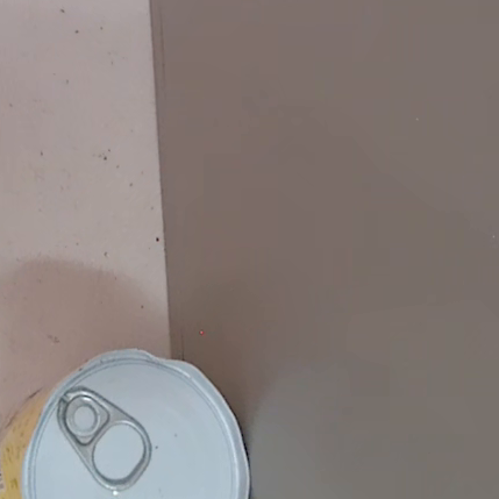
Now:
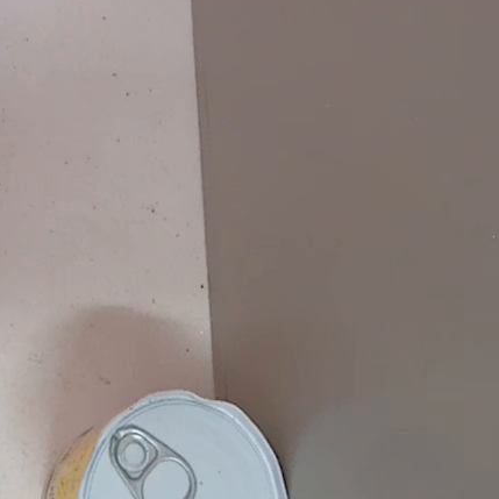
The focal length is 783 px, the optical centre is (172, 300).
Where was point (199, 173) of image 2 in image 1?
[154, 119]
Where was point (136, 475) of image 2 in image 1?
[86, 439]
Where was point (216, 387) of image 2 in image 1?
[173, 345]
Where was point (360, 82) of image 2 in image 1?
[327, 14]
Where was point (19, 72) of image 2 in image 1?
out of view
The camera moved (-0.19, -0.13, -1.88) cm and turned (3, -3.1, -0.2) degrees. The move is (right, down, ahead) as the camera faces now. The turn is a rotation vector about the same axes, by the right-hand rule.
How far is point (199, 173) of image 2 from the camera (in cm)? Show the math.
Same point in image 1: (154, 119)
Lens distortion: small, but non-square pixels can throw off triangulation
Depth ≈ 36.8 cm
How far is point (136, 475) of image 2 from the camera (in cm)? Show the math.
Same point in image 1: (86, 439)
Lens distortion: small, but non-square pixels can throw off triangulation
Depth ≈ 25.7 cm
